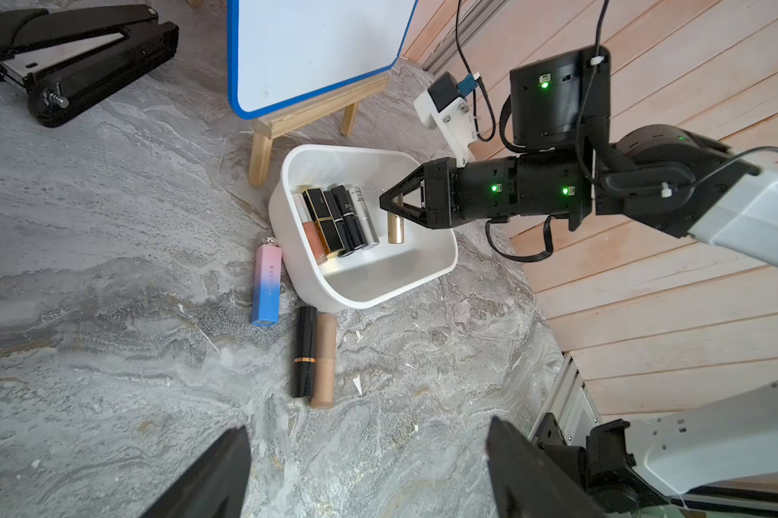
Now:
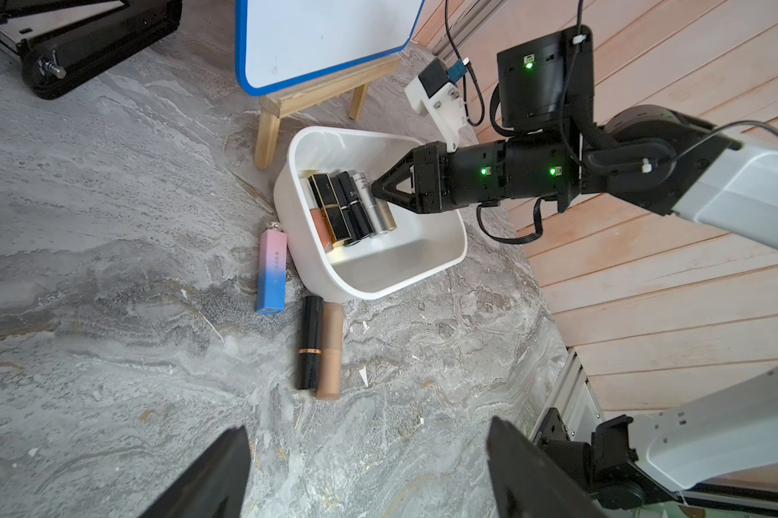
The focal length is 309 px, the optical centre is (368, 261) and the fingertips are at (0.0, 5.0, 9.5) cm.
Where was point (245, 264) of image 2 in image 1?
[240, 278]
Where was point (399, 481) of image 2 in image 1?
[394, 488]
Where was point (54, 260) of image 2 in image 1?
[57, 279]
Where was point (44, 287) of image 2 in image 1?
[47, 305]
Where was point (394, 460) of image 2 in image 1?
[389, 467]
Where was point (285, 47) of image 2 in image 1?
[275, 71]
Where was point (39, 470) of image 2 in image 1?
[41, 481]
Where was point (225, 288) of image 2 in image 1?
[221, 302]
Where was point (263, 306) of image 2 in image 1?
[258, 318]
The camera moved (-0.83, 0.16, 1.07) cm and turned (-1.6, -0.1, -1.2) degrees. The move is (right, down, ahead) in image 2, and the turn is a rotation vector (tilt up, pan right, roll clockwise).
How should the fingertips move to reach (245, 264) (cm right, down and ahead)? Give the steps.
Same point in image 1: (240, 278)
Lens distortion: small
Corrected for the turn = (240, 278) rotated by (1.6, 0.1, 1.2) degrees = (241, 267)
Shift in x = 241 - 245 = -4 px, too small to triangulate
Estimated depth ≈ 27.4 cm
Right of the camera = (x - centre x) · depth / focal length = (245 - 368) · 27.4 / 309 = -10.9 cm
Down from the camera = (y - centre y) · depth / focal length = (264 - 261) · 27.4 / 309 = 0.3 cm
From the fingertips = (right, down, depth) - fingertips = (-10.9, 0.3, 27.4) - (0.0, 5.0, 9.5) = (-10.9, -4.7, 17.9) cm
Would closing now pinch that exact spot? no
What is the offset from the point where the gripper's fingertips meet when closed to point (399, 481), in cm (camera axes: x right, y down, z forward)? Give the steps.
Same point in image 1: (394, 488)
Lens distortion: small, but non-square pixels can throw off triangulation
Estimated depth ≈ 30.5 cm
Right of the camera ≈ 3.1 cm
Down from the camera ≈ 20.4 cm
From the fingertips = (right, down, depth) - fingertips = (3.1, 20.4, 30.5) - (0.0, 5.0, 9.5) = (3.1, 15.4, 21.0) cm
Would closing now pinch that exact spot? no
